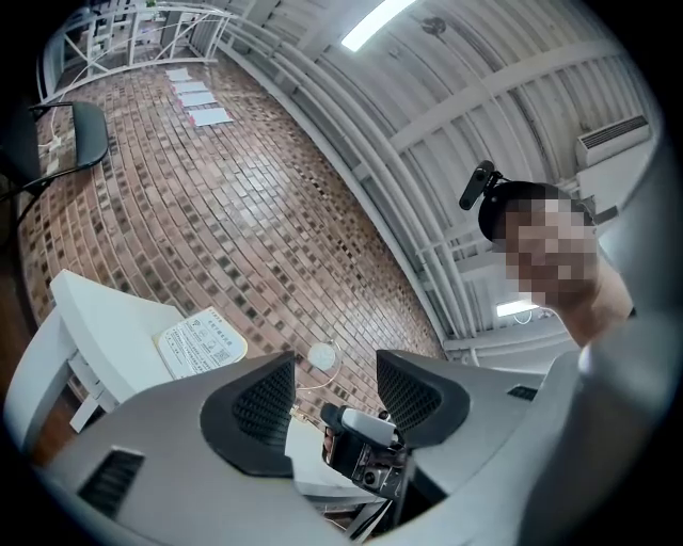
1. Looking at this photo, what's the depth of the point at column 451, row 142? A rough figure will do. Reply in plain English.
1.2 m, roughly.
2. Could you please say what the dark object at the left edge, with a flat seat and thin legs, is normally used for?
Sitting on
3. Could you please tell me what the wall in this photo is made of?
Brown and reddish brick
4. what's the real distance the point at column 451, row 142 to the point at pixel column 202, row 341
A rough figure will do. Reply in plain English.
It's about 2.3 m.
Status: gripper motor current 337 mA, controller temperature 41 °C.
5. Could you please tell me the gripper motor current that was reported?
337 mA
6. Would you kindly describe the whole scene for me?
This is a tilted fisheye view of an indoor room, with two dark-padded gripper jaws in the foreground. A person with a pixelated face, wearing dark headgear with a device attached, is on the right. There is also a patterned brick surface, a pale ceiling with exposed beams and pipes, white furniture and a dark chair.
